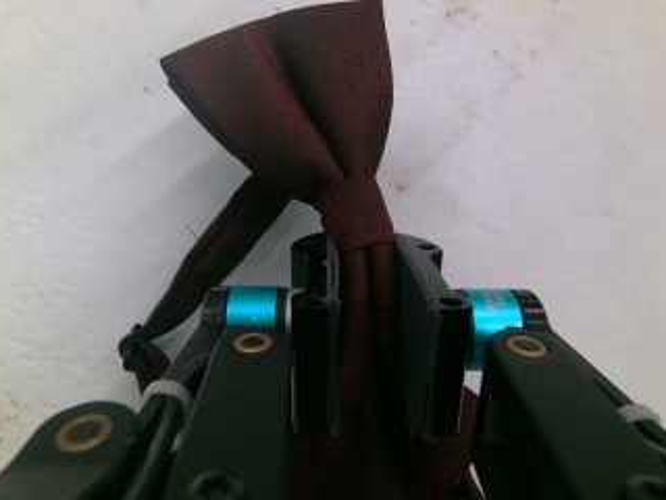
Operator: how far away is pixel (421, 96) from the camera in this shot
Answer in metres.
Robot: ~0.154 metres.
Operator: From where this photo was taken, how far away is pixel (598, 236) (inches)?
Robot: ~5.7 inches.
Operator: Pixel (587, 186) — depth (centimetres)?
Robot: ~14.9 centimetres.
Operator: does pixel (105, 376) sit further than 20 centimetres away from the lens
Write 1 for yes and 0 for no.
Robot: 0
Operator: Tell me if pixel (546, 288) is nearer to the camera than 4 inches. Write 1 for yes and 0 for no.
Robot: 0
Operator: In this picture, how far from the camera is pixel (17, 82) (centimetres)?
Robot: ~14.6 centimetres.
